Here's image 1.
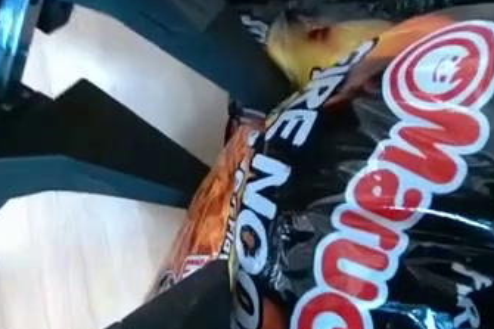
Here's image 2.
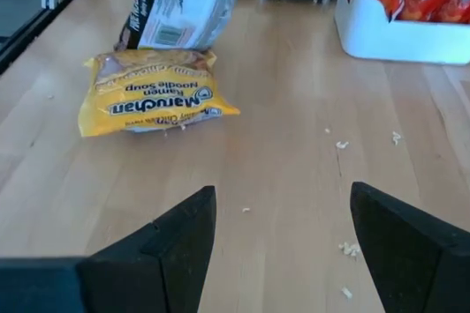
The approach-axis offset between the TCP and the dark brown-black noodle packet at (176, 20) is 0.231 metres.
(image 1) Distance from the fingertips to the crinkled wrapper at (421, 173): 0.038 metres.
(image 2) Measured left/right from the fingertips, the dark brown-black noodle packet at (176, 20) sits 0.090 metres to the left.
